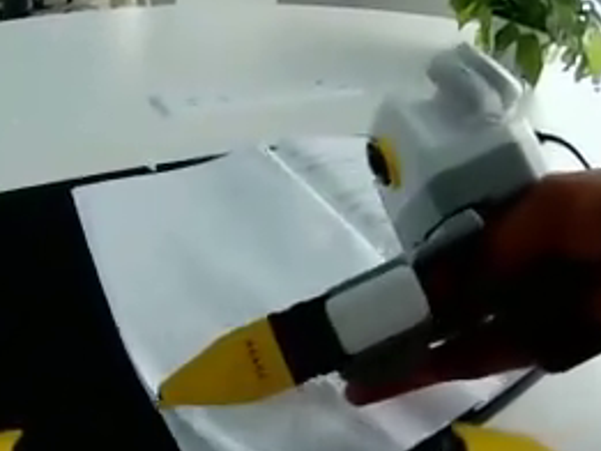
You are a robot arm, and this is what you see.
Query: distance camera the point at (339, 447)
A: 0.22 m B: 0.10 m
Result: A: 0.22 m
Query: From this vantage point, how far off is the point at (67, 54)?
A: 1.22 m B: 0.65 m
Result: B: 0.65 m
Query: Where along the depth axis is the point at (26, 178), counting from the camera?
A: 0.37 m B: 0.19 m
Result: A: 0.37 m
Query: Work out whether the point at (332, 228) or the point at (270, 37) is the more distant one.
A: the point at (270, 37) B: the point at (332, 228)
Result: A: the point at (270, 37)
